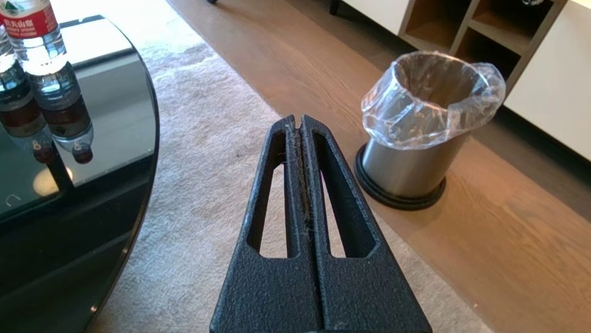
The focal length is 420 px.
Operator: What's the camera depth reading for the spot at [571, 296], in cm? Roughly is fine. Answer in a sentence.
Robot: The spot at [571, 296] appears at a camera distance of 94 cm.
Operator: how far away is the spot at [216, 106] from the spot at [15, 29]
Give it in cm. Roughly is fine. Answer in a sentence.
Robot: A string stretched from the spot at [15, 29] to the spot at [216, 106] would measure 73 cm.
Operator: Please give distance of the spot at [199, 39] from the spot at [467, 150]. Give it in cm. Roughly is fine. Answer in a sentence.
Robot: The 3D distance between the spot at [199, 39] and the spot at [467, 150] comes to 91 cm.
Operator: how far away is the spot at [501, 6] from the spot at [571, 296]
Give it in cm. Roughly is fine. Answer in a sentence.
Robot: Measured point to point, the spot at [571, 296] and the spot at [501, 6] are 73 cm apart.
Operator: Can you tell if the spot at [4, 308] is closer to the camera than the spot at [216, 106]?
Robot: yes
